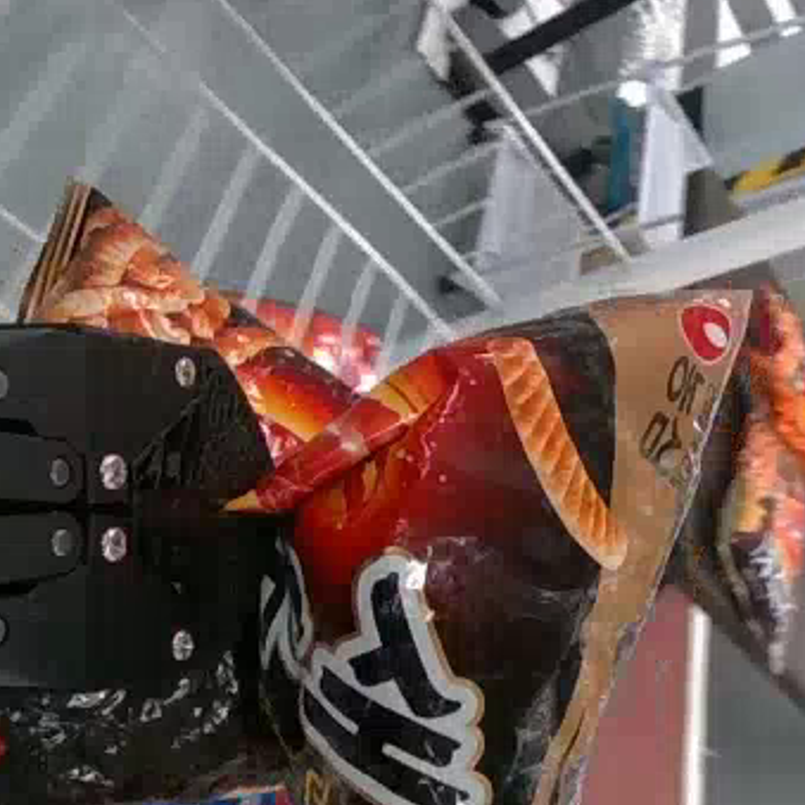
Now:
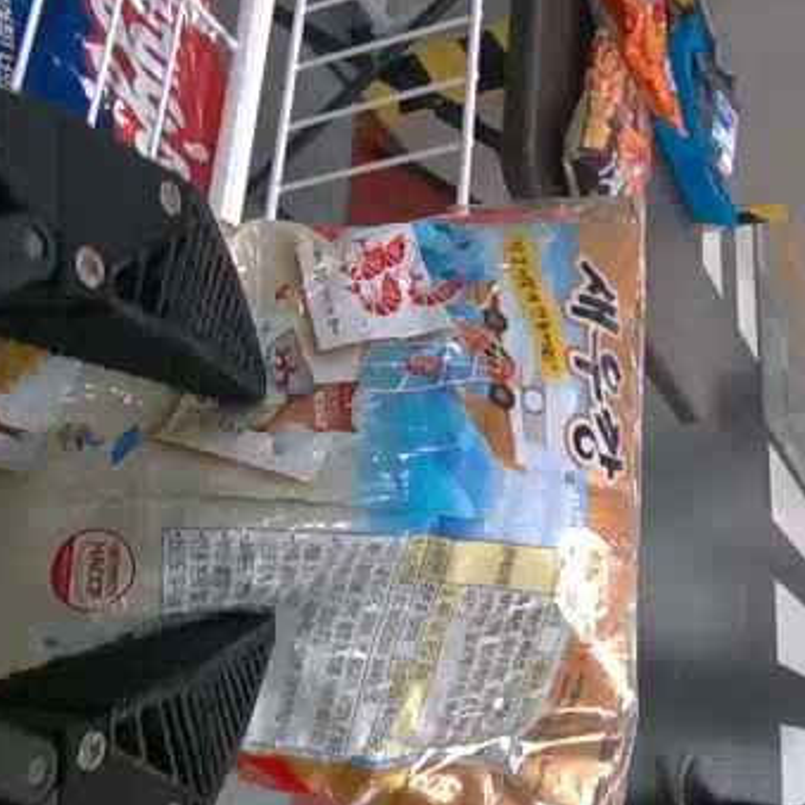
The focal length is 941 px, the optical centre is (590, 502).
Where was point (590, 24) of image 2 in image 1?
[740, 410]
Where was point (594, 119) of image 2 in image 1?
[748, 502]
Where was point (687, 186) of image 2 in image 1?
out of view
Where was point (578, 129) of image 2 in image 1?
[731, 514]
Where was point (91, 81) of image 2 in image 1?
hidden
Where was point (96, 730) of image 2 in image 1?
out of view
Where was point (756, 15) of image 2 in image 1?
out of view
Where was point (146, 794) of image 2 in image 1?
out of view
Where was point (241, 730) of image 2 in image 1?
moved
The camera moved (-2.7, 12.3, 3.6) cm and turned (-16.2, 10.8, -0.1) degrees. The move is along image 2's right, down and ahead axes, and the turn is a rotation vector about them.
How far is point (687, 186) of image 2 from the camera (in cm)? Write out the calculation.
In image 1: out of view, so can't triangulate
Estimated depth ≈ 158.9 cm
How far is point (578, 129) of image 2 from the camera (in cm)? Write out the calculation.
In image 1: (731, 514)
Lens distortion: small
Corrected for the turn = (731, 514) rotated by (16.2, -10.8, 0.1) degrees = (553, 242)
Disparity in y = 242 - 129 = 113 px
Pixels from centre = 242 - 502 = -260 px
Depth = (focal length * move down - pixels from centre * move ahead) / disparity = (941 * 12.3 - (-260) * 3.6) / 113 = (11574.3 - (-936)) / 113 = 12510.3 / 113 = 110.7 cm
